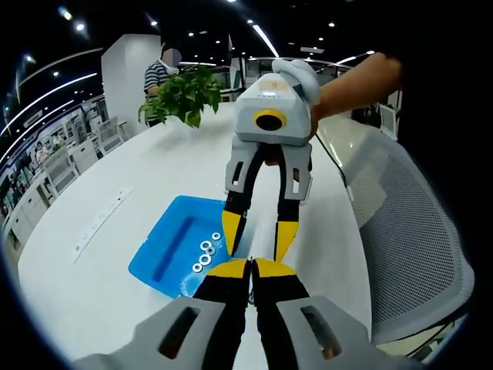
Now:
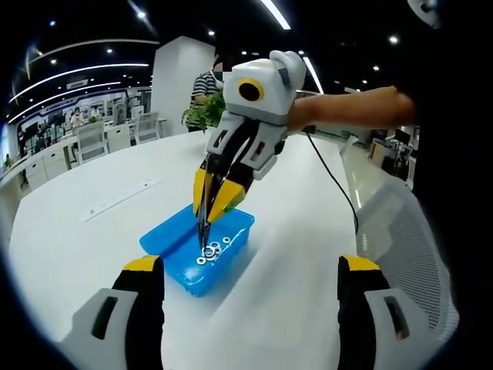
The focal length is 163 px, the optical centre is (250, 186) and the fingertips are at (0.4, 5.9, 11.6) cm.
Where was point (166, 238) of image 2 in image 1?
[154, 255]
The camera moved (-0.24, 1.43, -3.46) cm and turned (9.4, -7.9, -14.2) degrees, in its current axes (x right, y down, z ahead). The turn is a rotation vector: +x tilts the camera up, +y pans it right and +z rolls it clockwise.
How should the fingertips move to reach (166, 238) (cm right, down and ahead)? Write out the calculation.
In image 1: (154, 255)
Lens distortion: large, but it mostly cancels out here
With the camera's turn undone = (154, 255) rotated by (-9.4, 7.9, 14.2) degrees = (160, 258)
Parallax in y = 258 - 238 = 20 px
Pixels from centre = 258 - 186 = 72 px
Depth = (focal length * move down - pixels from centre * move ahead) / parallax = (163 * 1.43 - 72 * (-3.46)) / 20 = (233.09 - (-249.12)) / 20 = 482.21 / 20 = 24.1 cm
Right of the camera ≈ -14.3 cm
Down from the camera ≈ 8.9 cm
Offset = (right, down, depth) - fingertips = (-14.3, 8.9, 24.1) - (0.4, 5.9, 11.6) = (-14.7, 3.0, 12.5) cm
If I closed now, would that point be between the fingertips? no
